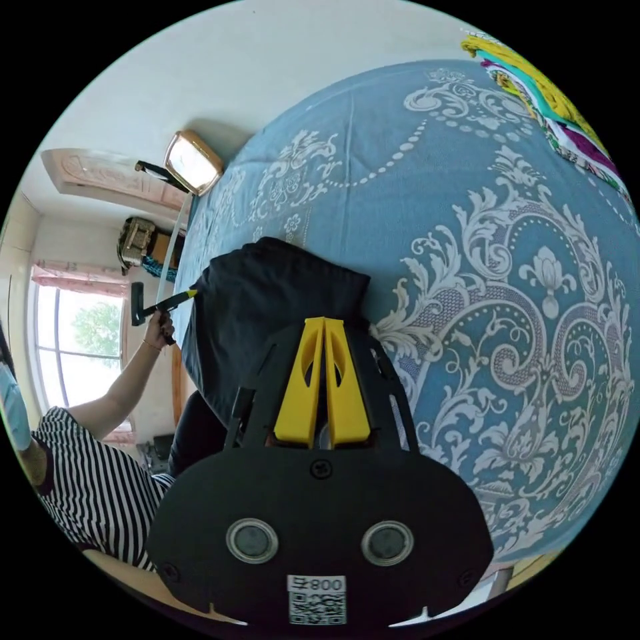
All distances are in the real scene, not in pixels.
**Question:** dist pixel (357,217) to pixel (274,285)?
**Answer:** Roughly 6.9 inches.

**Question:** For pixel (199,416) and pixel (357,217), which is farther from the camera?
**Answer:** Pixel (199,416).

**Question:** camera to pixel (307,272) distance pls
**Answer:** Roughly 10.7 inches.

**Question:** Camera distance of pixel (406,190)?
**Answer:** Roughly 7.8 inches.

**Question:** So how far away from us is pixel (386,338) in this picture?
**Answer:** Roughly 8.1 inches.

